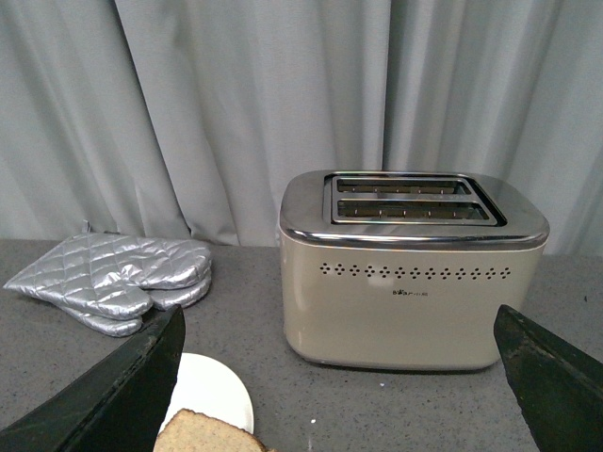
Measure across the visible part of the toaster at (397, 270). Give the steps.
Real size ≈ 22.9 cm
Edge pixels: (281, 268), (533, 274)
Size in pixels = √((533 − 281)² + (274 − 268)²) = 252 px
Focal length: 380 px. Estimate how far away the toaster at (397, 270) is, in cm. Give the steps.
Depth = focal length × real size / size in pixels = 380 × 22.9 / 252 = 34.5 cm
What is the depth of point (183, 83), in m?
0.50
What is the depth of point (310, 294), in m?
0.35
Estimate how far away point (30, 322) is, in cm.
48.6
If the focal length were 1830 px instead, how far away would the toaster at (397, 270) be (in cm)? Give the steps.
Depth = focal length × real size / size in pixels = 1830 × 22.9 / 252 = 166.3 cm
